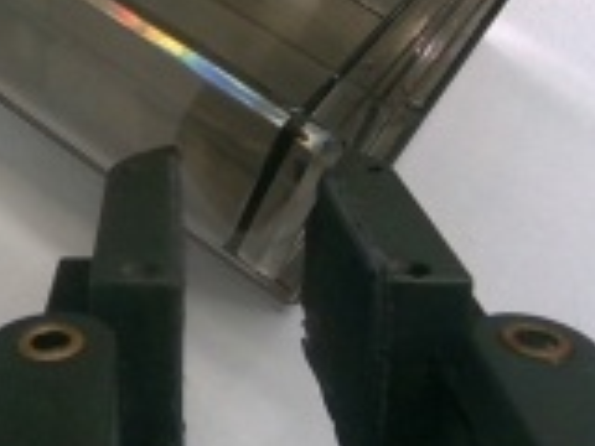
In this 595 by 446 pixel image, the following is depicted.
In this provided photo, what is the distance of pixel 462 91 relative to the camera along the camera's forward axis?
26.1 centimetres

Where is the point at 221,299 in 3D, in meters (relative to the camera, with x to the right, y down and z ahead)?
(-0.019, 0.018, 0.195)

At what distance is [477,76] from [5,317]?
167 mm

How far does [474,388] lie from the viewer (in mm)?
74

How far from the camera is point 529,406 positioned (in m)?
0.067

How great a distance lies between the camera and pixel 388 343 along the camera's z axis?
0.256 ft

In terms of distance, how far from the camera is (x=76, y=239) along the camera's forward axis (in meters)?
0.191

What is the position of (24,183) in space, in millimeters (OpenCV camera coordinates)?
(-68, -10, 195)

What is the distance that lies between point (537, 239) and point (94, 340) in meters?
0.187

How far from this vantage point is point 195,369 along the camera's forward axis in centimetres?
18.3

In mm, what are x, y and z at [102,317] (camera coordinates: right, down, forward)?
(-18, 9, 73)

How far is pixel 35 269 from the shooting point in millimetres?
184

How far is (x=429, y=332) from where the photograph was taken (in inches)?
3.07

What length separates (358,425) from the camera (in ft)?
0.271
